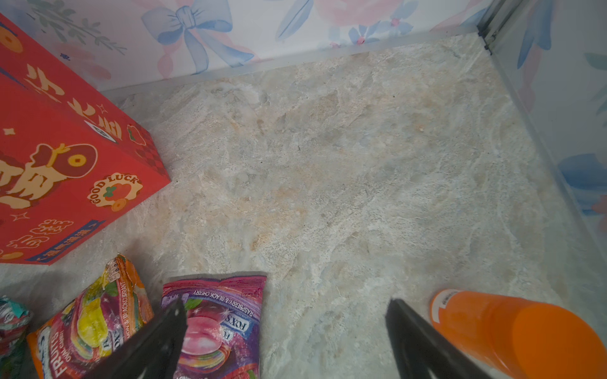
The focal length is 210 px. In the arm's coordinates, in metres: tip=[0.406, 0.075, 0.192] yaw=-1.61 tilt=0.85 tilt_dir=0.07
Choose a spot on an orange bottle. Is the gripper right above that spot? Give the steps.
Orange bottle: at (512, 335)
Going straight down, the gripper lands at: (304, 290)
Gap right in the image ≈ 0.139 m
Gap up in the image ≈ -0.021 m
Image right, in the arm's axes = (cos(yaw), sin(yaw)) = (cos(-1.61), sin(-1.61)) = (-0.039, -0.999)
Image up, in the arm's axes = (-sin(yaw), cos(yaw)) = (0.999, -0.039)
Move = gap right · image right + gap up · image up = 0.139 · (-0.039, -0.999) + (-0.021) · (0.999, -0.039) = (-0.026, -0.138) m
Target = tip + move = (0.406, 0.075) + (-0.026, -0.138) = (0.380, -0.063) m
Distance to move = √((-0.026)² + (-0.138)²) = 0.140 m
Lined up (within 0.02 m)? 0.140 ≥ 0.02, so no
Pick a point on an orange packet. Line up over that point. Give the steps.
Orange packet: at (88, 324)
Going straight down, the gripper lands at: (304, 290)
Gap right in the image ≈ -0.239 m
Gap up in the image ≈ -0.030 m
Image right, in the arm's axes = (cos(yaw), sin(yaw)) = (cos(-1.61), sin(-1.61)) = (-0.039, -0.999)
Image up, in the arm's axes = (-sin(yaw), cos(yaw)) = (0.999, -0.039)
Move = gap right · image right + gap up · image up = -0.239 · (-0.039, -0.999) + (-0.030) · (0.999, -0.039) = (-0.021, 0.240) m
Target = tip + move = (0.406, 0.075) + (-0.021, 0.240) = (0.385, 0.315) m
Distance to move = √((-0.021)² + 0.240²) = 0.241 m
Lined up before moving (within 0.02 m)? 0.241 ≥ 0.02, so no
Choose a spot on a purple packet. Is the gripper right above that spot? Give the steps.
Purple packet: at (220, 327)
Going straight down, the gripper lands at: (304, 290)
Gap right in the image ≈ -0.089 m
Gap up in the image ≈ -0.033 m
Image right, in the arm's axes = (cos(yaw), sin(yaw)) = (cos(-1.61), sin(-1.61)) = (-0.039, -0.999)
Image up, in the arm's axes = (-sin(yaw), cos(yaw)) = (0.999, -0.039)
Move = gap right · image right + gap up · image up = -0.089 · (-0.039, -0.999) + (-0.033) · (0.999, -0.039) = (-0.029, 0.090) m
Target = tip + move = (0.406, 0.075) + (-0.029, 0.090) = (0.377, 0.165) m
Distance to move = √((-0.029)² + 0.090²) = 0.095 m
Lined up (within 0.02 m)? 0.095 ≥ 0.02, so no
